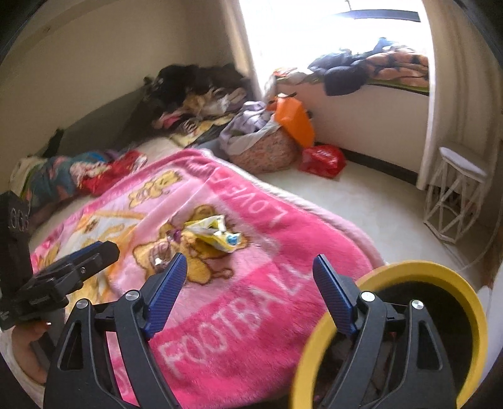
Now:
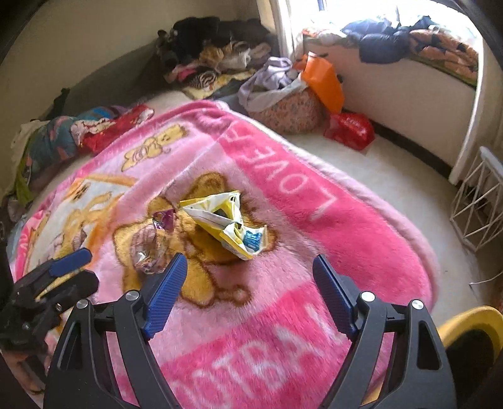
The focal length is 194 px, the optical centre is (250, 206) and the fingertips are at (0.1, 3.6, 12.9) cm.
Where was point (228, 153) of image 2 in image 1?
[214, 191]
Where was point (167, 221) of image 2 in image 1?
[175, 237]
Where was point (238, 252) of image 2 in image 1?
[224, 247]
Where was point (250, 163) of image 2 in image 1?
[229, 196]
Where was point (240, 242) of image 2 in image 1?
[225, 241]
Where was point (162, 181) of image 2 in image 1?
[167, 213]
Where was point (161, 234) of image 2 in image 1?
[173, 244]
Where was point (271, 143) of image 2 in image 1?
[244, 182]
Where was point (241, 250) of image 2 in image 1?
[226, 246]
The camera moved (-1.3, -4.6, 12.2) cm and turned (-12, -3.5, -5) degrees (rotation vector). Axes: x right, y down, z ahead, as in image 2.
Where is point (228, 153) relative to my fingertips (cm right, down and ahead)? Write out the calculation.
In image 1: (214, 191)
Lens distortion: small
Without the rotation = (214, 191) rotated by (12, 3.5, 5) degrees = (228, 146)
Disparity in y = 146 − 153 = -7 px, too small to triangulate
Estimated depth ≈ 29.6 cm
Right of the camera ≈ -3.4 cm
Down from the camera ≈ -8.4 cm
Offset = (right, down, depth) − fingertips = (-3.4, -8.4, 29.6) − (0.1, 3.6, 12.9) = (-3.5, -12.0, 16.7) cm
If I closed now, would that point be between the fingertips? no
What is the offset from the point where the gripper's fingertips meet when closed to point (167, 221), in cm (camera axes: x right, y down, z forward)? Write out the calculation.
In image 1: (175, 237)
Lens distortion: small
Without the rotation = (175, 237) rotated by (12, 3.5, 5) degrees = (188, 190)
Disparity in y = 190 − 221 = -31 px
Pixels from centre = 190 − 206 = -16 px
Depth = (focal length × move down − pixels from centre × move ahead) ÷ disparity = (194 × (-4.6) − (-16) × 12.2) ÷ (-31) = (-892.4 − (-195.2)) ÷ (-31) = -697.2 ÷ (-31) = 22.5 cm
Right of the camera ≈ -10.2 cm
Down from the camera ≈ 1.8 cm
Offset = (right, down, depth) − fingertips = (-10.2, 1.8, 22.5) − (0.1, 3.6, 12.9) = (-10.3, -1.8, 9.6) cm
If I closed now, would that point be between the fingertips? no
